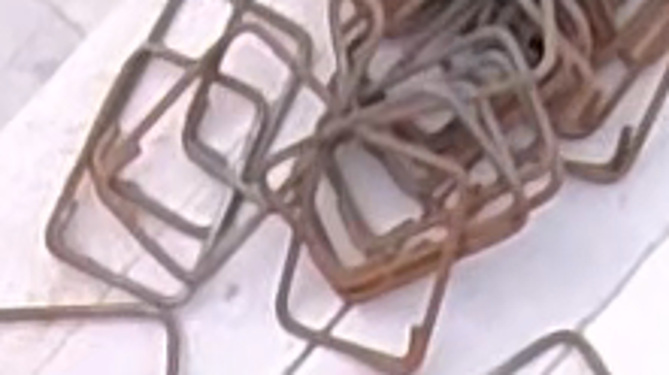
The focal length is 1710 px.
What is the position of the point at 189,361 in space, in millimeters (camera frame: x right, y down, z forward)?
(-56, 67, 658)

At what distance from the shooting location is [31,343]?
66.3 cm

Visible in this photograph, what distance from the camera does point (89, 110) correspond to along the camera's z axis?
670 millimetres

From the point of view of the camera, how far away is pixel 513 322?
2.168ft

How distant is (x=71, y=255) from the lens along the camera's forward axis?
26.03 inches

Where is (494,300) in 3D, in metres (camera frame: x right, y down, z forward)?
(0.062, 0.044, 0.662)

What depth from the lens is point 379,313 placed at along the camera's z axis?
2.160 feet

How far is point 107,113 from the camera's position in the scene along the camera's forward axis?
66.8 cm

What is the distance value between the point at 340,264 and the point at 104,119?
0.108 m

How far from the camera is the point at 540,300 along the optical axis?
66.2 cm

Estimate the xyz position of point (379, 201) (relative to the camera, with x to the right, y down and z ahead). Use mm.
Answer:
(18, 5, 660)

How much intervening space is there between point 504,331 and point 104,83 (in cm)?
18.4

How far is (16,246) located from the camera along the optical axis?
0.667 metres

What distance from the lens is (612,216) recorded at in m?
0.666

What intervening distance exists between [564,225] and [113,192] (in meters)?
0.176

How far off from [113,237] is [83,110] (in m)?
0.052

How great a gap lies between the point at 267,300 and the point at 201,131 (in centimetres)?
7.1

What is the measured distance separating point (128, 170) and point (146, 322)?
0.059 metres
